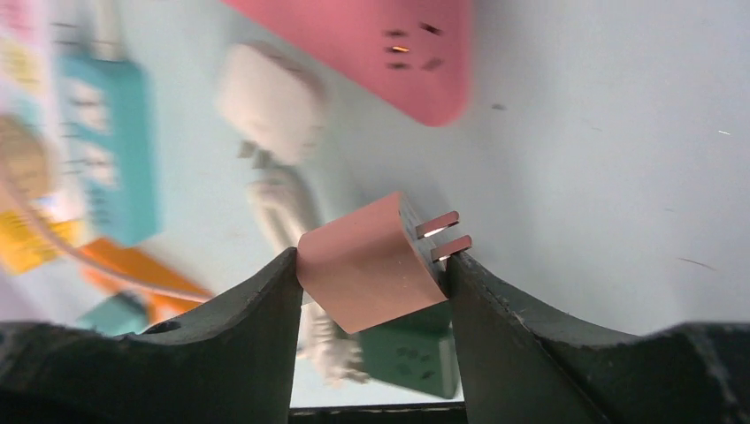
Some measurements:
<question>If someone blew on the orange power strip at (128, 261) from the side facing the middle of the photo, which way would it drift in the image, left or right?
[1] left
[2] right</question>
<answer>[1]</answer>
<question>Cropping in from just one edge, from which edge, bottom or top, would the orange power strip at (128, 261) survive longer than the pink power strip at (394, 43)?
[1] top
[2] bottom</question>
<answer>[1]</answer>
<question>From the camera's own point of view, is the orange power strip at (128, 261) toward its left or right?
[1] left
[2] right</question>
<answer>[1]</answer>
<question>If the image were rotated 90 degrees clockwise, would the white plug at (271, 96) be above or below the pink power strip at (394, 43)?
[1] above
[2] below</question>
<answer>[1]</answer>
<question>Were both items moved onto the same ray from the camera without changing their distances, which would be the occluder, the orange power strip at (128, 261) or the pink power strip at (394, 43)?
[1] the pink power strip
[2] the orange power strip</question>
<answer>[1]</answer>
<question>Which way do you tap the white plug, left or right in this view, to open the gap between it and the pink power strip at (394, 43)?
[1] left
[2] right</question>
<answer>[1]</answer>
